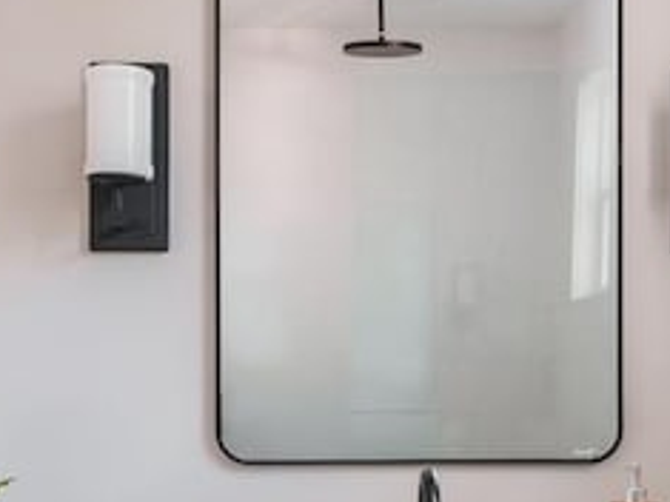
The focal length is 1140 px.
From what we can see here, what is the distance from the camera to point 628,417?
71.9 inches

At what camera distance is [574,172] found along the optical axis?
72.8 inches

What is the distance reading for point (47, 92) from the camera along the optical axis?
1.88 meters

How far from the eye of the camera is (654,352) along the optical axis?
1835mm

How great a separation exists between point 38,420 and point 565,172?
936 mm

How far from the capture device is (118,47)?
1887 mm

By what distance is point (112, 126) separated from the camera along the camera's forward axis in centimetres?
174

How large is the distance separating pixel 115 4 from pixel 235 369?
2.03ft

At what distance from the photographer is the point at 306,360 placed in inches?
72.0

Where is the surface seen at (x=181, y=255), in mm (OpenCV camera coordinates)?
(-246, 9, 1856)

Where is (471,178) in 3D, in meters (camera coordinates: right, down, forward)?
(0.22, -0.11, 1.84)

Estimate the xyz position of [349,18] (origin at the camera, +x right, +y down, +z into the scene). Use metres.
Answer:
(0.02, -0.37, 1.87)

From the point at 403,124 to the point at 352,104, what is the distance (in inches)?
3.5

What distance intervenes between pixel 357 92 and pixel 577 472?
71cm

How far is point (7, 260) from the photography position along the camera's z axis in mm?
1859

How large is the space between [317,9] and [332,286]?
0.45 metres

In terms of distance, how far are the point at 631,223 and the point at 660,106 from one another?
0.20 m

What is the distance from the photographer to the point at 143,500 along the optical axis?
183 centimetres
